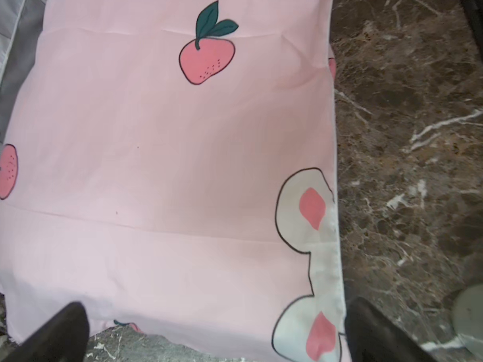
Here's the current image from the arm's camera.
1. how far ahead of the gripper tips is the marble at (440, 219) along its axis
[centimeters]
15.9 centimeters more.
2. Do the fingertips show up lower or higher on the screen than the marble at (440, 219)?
In the shot, the fingertips appear lower than the marble at (440, 219).
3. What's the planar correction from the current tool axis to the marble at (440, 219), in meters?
Move 0.229 meters to the right and 0.081 meters down.
